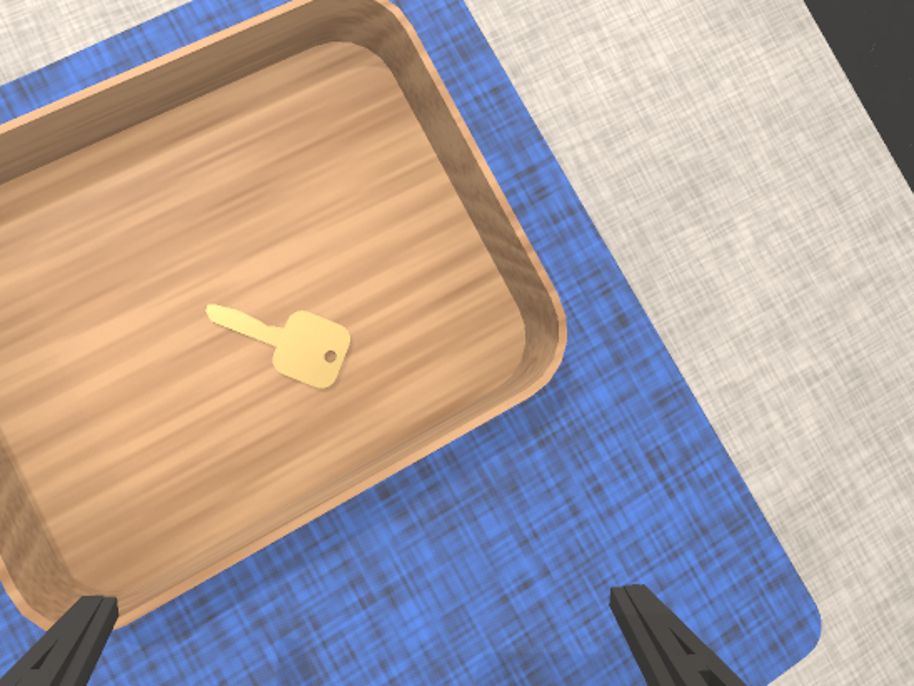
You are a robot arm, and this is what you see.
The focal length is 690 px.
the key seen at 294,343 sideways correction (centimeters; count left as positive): 2.3
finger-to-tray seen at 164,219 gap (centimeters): 14.7
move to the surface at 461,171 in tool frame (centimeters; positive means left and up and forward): -3.2, 6.4, 12.3
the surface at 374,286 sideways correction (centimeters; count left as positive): -0.4
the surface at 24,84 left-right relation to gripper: left
